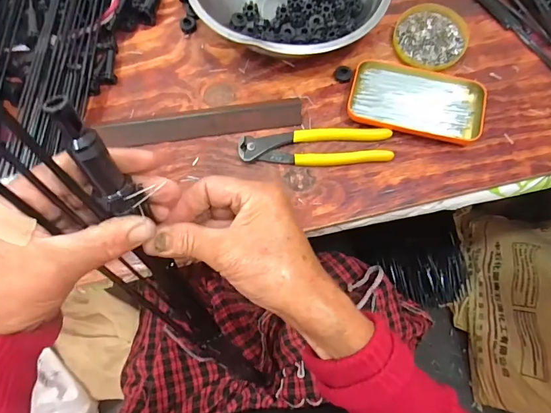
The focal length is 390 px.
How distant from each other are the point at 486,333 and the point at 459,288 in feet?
0.420

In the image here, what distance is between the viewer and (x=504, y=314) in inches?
36.99

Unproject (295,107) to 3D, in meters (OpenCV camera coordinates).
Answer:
(0.023, -0.111, 0.438)

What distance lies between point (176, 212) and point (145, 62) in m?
0.286

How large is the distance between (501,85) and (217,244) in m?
0.401

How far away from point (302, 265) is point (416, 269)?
0.837 m

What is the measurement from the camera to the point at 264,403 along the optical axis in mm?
507

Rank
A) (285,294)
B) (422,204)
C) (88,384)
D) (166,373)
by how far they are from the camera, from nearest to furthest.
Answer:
(285,294), (422,204), (166,373), (88,384)

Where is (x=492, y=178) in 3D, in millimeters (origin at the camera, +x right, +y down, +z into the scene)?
(238, -30, 423)

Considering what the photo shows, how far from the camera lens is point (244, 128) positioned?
44.5 centimetres

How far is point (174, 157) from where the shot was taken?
438mm

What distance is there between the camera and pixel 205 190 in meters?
0.270

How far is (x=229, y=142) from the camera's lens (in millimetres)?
441

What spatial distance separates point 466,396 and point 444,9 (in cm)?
103.0

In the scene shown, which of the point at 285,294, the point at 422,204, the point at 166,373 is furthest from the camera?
the point at 166,373

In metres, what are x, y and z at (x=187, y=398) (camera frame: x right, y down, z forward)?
(-0.114, 0.249, 0.498)

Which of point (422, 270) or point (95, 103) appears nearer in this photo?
point (95, 103)

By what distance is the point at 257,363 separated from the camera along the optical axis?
0.533 m

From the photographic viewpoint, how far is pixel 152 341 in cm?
55.2

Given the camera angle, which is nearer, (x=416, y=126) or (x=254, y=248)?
(x=254, y=248)

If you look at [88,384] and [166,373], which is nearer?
[166,373]

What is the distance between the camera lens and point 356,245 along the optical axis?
103.7 centimetres

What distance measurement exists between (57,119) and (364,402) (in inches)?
16.24
